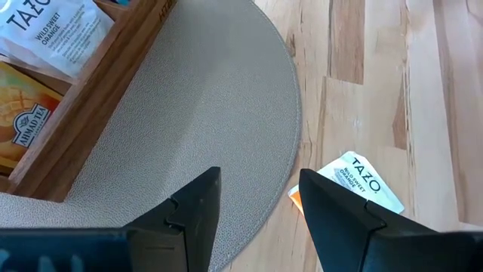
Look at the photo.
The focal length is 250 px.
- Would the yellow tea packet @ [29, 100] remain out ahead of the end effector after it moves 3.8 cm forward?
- yep
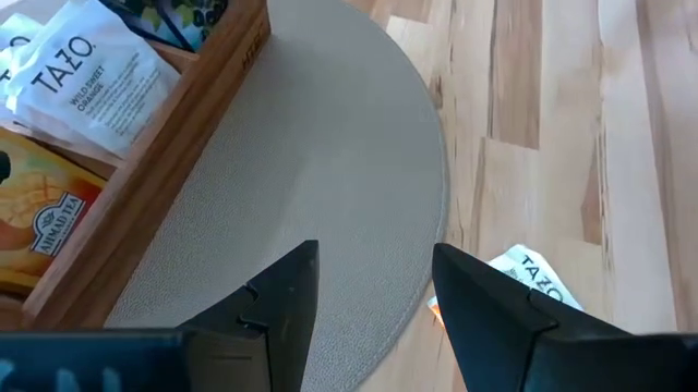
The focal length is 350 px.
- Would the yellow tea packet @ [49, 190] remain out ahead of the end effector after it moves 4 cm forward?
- yep
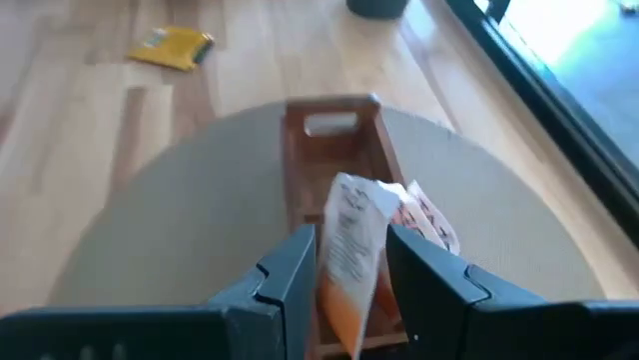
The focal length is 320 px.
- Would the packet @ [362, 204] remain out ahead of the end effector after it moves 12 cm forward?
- nope
